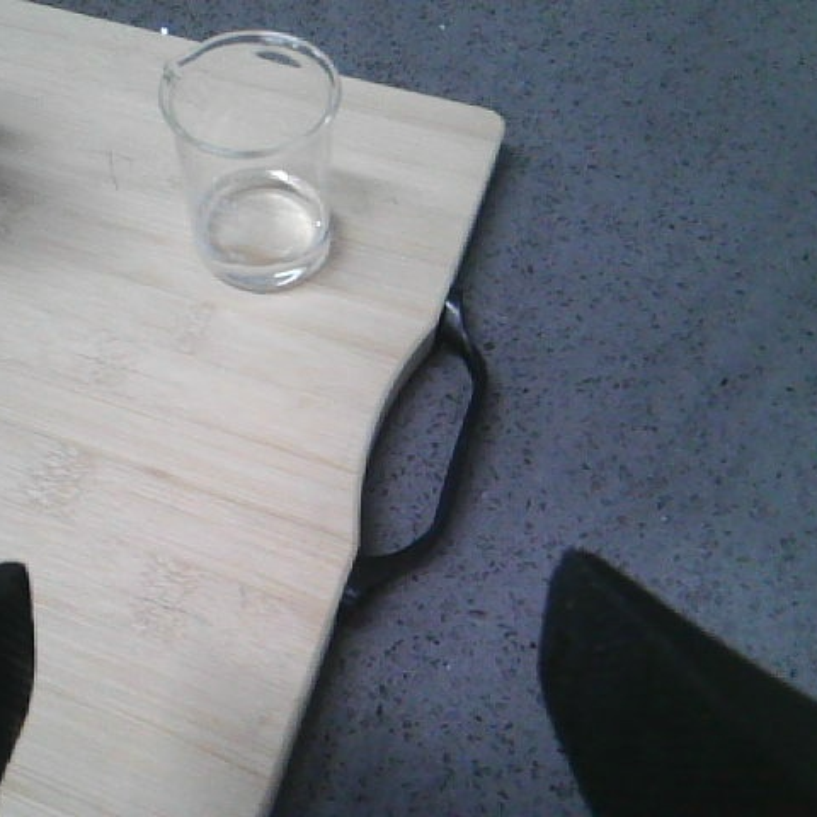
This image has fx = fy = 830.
Input: How far to go forward till I'm level with the black strap handle at 373,571?
Output: 0.092 m
Input: how far sideways is the black strap handle at 373,571 from the tool tip
Output: 0.020 m to the right
